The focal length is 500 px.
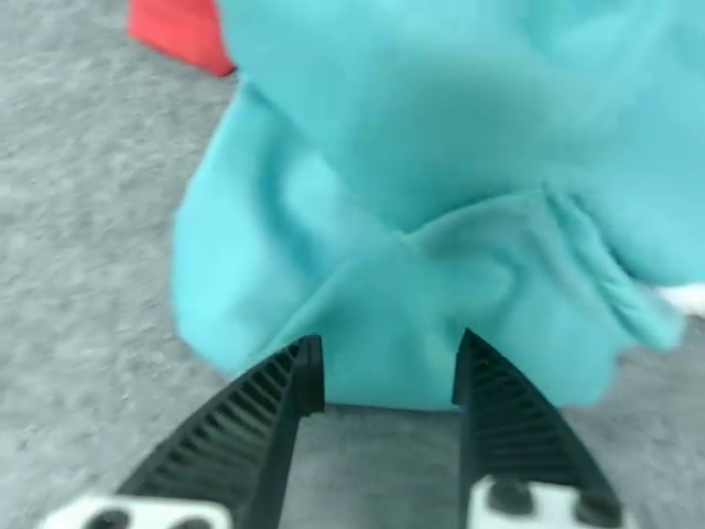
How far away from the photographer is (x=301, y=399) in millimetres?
116

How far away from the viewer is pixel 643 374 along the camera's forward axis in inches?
6.02

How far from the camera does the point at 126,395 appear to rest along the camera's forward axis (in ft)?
0.498

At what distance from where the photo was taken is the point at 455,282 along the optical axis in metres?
0.141

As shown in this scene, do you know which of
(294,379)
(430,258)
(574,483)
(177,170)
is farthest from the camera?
(177,170)

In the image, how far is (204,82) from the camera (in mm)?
181

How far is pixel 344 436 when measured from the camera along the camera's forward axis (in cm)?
14.8

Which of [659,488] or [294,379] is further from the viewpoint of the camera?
[659,488]

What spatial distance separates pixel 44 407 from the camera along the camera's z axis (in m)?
0.151

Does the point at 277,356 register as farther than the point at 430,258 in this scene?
No

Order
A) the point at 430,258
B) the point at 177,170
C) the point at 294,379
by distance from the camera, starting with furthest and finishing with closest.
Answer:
the point at 177,170, the point at 430,258, the point at 294,379

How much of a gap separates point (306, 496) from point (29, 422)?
86 millimetres

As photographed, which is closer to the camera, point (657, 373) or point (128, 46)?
point (657, 373)

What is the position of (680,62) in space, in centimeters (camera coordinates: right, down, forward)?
(5.8, -3.6, 8.7)

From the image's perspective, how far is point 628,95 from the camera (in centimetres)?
8.8

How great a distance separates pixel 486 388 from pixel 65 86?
0.178 m

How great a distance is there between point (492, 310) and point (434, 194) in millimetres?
43

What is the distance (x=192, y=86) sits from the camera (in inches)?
7.13

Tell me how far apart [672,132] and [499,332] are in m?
0.068

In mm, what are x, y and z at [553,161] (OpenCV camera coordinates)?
(39, -20, 96)

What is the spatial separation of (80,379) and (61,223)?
0.173ft

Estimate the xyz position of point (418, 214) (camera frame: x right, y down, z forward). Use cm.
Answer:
(1.7, -1.3, 12.6)

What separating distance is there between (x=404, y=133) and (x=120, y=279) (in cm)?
10.8
